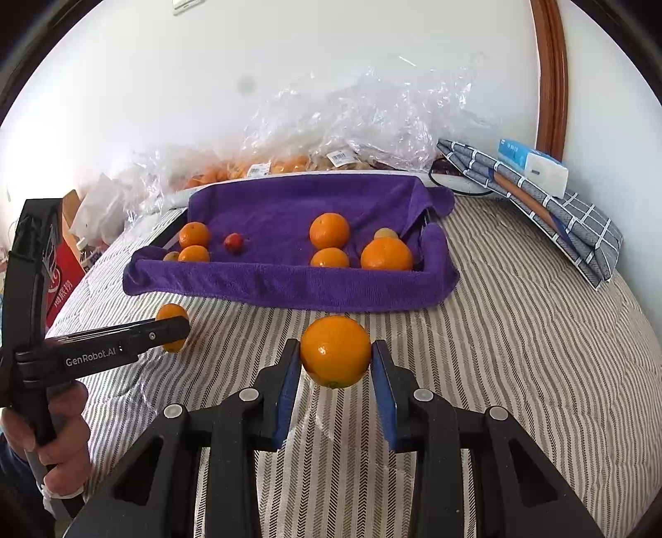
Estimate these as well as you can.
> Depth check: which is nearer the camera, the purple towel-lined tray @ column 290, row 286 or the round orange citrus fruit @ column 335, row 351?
the round orange citrus fruit
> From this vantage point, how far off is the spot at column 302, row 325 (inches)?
roughly 7.8 inches
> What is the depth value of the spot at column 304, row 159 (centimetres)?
roughly 42.8 centimetres
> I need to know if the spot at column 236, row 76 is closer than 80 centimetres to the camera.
yes
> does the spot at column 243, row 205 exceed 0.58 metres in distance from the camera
no
